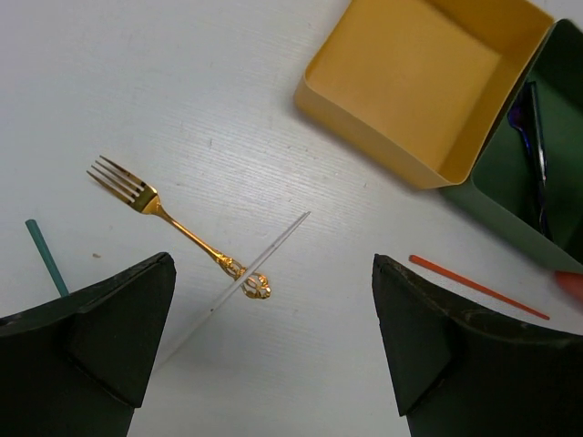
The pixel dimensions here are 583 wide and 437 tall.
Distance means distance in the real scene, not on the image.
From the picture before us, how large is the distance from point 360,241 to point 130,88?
27.6cm

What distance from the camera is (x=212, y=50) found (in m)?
0.357

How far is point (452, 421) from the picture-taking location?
8.0 cm

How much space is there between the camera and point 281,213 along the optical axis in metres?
0.365

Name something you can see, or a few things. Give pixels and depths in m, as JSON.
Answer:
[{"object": "green chopstick", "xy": [46, 258], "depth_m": 0.326}, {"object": "pale chopstick", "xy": [246, 273], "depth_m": 0.354}, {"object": "gold fork", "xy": [178, 228], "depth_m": 0.346}]

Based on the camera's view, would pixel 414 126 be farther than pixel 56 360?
Yes

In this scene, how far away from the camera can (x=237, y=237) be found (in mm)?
357

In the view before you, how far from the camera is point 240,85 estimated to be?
0.361 metres

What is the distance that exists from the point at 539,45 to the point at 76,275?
50.4cm

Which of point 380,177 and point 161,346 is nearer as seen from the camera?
point 161,346

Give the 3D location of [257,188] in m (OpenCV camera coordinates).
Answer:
(-0.028, -0.034, 0.361)

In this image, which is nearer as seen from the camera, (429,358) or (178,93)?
(429,358)

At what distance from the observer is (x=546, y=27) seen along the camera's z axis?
0.353m

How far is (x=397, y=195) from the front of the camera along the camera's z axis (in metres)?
0.386

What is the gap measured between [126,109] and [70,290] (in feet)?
0.589

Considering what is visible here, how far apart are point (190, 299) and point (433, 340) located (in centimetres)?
29.4

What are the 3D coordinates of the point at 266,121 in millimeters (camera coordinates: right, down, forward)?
(-19, -102, 364)

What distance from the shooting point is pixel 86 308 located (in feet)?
0.288
